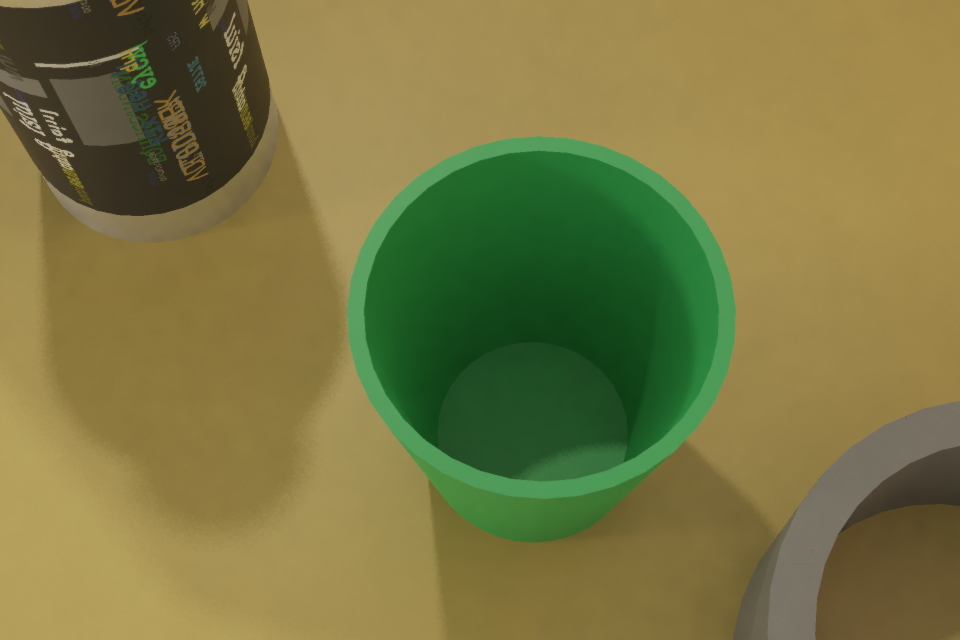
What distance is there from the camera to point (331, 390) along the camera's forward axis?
351mm

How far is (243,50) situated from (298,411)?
0.08 m

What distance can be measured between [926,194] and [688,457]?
8.7 cm

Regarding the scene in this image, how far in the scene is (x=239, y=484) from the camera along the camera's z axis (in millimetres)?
344

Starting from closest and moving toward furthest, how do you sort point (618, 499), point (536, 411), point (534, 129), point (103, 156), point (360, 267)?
point (360, 267) < point (618, 499) < point (103, 156) < point (536, 411) < point (534, 129)

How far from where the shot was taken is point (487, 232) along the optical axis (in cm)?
30.7

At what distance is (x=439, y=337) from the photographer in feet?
1.07

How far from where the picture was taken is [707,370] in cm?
27.3

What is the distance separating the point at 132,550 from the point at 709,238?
5.76 inches

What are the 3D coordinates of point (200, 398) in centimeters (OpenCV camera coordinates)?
(-6.3, 1.8, 35.1)

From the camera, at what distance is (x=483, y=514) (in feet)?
0.99

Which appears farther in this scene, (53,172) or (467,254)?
(53,172)

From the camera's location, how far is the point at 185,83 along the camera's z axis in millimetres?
310

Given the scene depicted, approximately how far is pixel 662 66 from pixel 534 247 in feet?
0.29

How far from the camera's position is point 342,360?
1.161 feet

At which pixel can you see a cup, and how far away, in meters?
(540, 329), 0.345 meters

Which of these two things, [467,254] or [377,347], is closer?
[377,347]

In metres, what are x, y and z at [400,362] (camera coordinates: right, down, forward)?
(-0.016, 0.008, 0.305)
